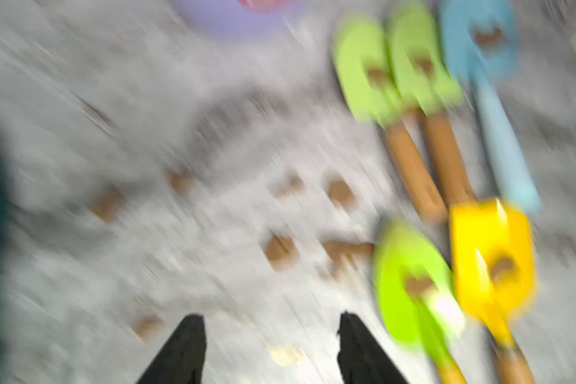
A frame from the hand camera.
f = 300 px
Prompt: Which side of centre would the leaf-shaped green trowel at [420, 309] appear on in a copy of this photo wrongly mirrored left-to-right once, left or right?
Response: left

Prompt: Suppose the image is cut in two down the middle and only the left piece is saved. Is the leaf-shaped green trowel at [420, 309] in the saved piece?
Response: no

